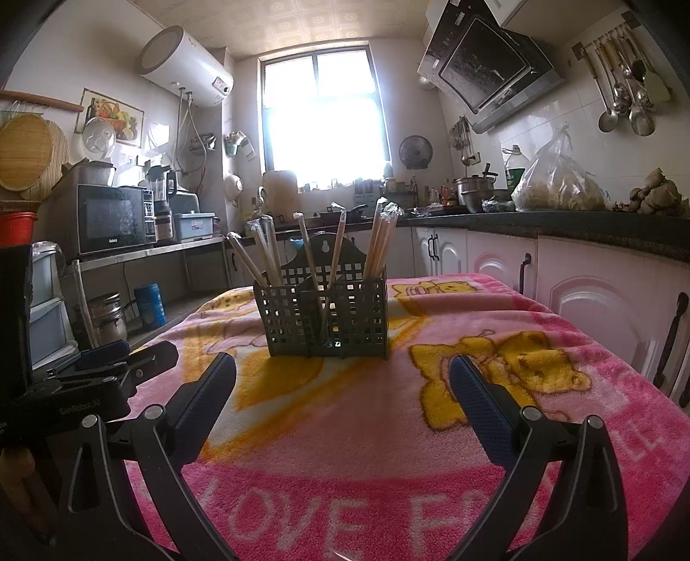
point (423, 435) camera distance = 0.191 m
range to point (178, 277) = 1.654 m
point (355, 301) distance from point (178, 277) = 1.797 m
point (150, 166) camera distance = 1.285 m
